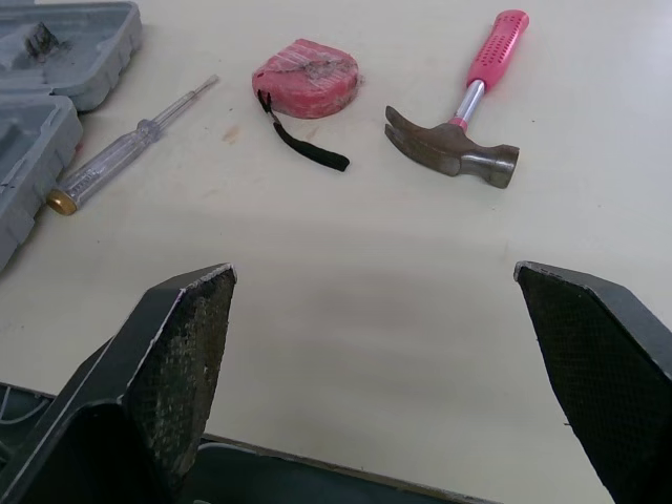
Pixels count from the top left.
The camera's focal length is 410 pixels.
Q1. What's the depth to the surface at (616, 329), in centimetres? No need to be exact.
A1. 7cm

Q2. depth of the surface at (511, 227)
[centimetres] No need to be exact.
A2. 20cm

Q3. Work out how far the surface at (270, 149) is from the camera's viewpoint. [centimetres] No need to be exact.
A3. 25cm

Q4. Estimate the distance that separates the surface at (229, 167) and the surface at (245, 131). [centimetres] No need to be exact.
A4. 3cm

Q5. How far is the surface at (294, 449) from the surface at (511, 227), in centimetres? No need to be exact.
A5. 14cm

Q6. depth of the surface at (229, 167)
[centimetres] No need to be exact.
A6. 24cm

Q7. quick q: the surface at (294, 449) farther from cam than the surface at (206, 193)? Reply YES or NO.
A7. NO

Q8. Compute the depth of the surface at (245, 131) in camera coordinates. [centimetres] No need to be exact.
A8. 26cm

